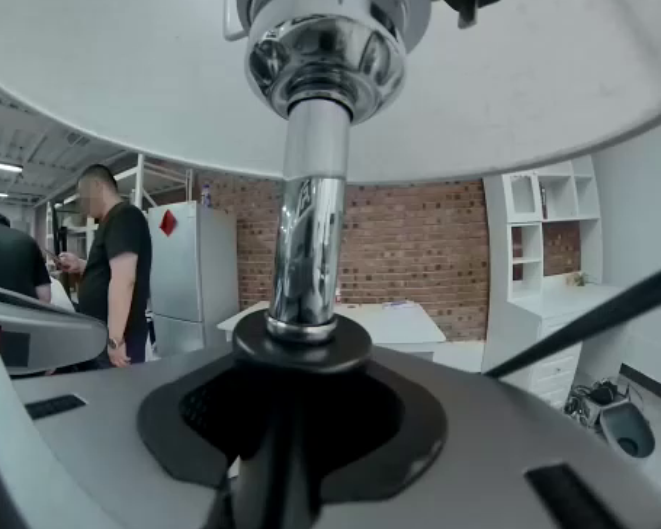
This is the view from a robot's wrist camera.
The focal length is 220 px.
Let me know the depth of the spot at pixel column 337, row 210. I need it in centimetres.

6.8 cm, roughly.

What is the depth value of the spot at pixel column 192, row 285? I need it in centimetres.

Around 131.1 cm.

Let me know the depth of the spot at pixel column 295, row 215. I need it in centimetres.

Roughly 6.5 cm.

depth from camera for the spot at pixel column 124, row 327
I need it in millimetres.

Looks like 637 mm.

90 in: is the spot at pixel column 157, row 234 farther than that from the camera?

No.

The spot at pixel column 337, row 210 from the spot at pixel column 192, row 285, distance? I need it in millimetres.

About 1557 mm apart.

